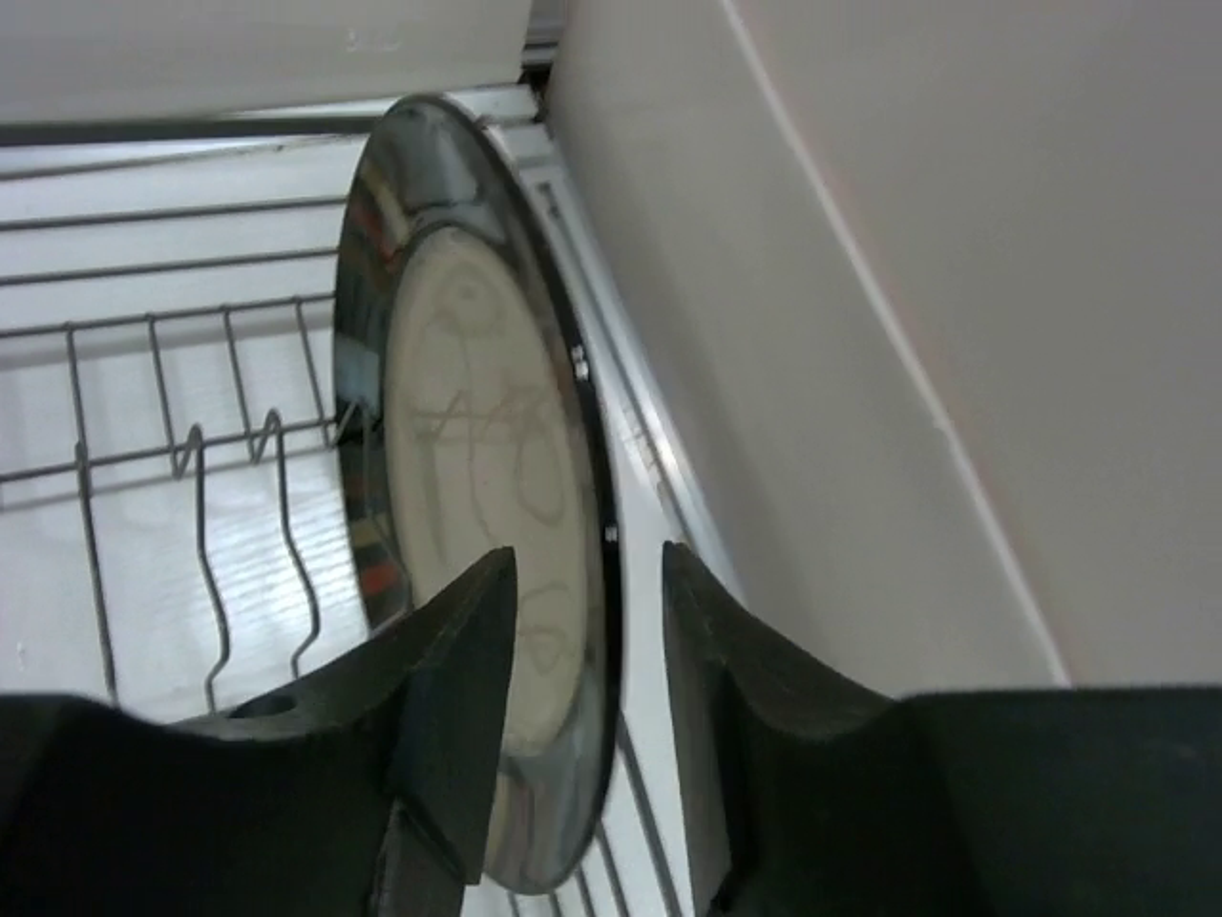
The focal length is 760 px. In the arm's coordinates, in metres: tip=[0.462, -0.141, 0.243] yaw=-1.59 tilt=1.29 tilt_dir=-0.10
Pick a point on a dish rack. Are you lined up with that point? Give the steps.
Dish rack: pixel (180, 574)
Where the gripper would land if it went straight down: (578, 572)
Error right in the image ≈ -0.129 m
Error up in the image ≈ 0.044 m
Image right, in the arm's axes = (cos(yaw), sin(yaw)) = (cos(-1.59), sin(-1.59)) = (-0.019, -1.000)
Image up, in the arm's axes = (-sin(yaw), cos(yaw)) = (1.000, -0.019)
Move = error right × image right + error up × image up = -0.129 × (-0.019, -1.000) + 0.044 × (1.000, -0.019) = (0.046, 0.128) m
Target = tip + move = (0.462, -0.141) + (0.046, 0.128) = (0.508, -0.013) m
Length of the move = √(0.046² + 0.128²) = 0.136 m
Lined up (within 0.02 m)? 0.136 ≥ 0.02, so no
